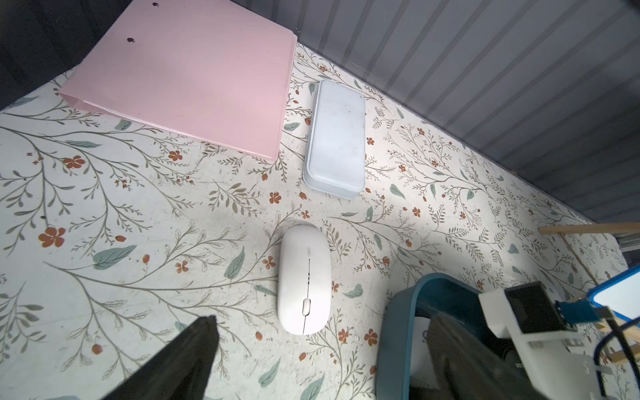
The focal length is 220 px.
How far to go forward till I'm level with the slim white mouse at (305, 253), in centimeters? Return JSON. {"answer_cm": 13.3}
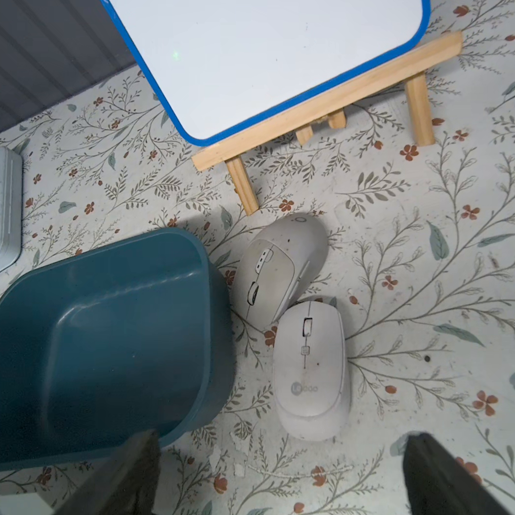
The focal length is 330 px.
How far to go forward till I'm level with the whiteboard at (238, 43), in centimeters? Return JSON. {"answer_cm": 22.3}
